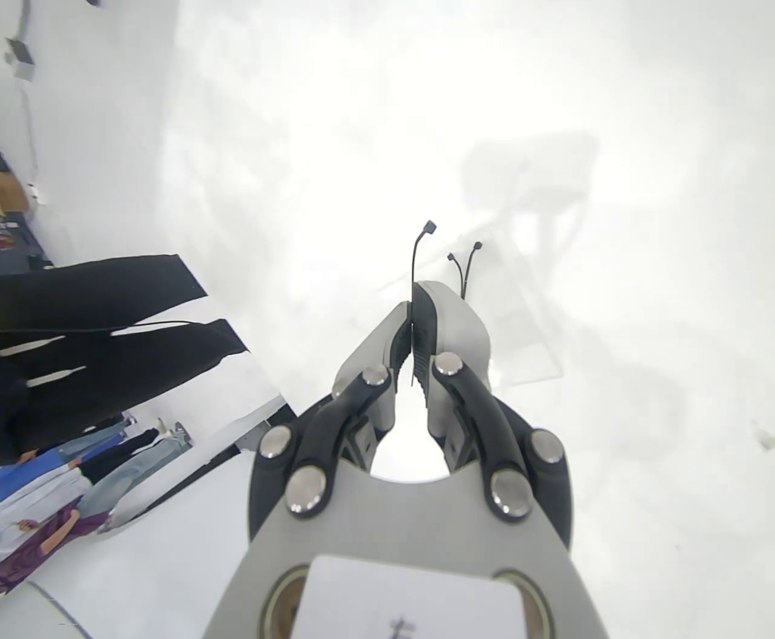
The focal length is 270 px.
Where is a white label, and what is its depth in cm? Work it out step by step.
Pixel: (351, 598)
Endpoints: (302, 597), (521, 597)
Size in pixels = 521 − 302 = 219 px
True size ≈ 3.6 cm
Distance = focal length × true size ÷ size in pixels = 270 × 3.6 ÷ 219 = 4.4 cm
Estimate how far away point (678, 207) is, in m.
0.133
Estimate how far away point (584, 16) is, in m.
0.126
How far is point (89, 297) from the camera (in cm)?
58.0
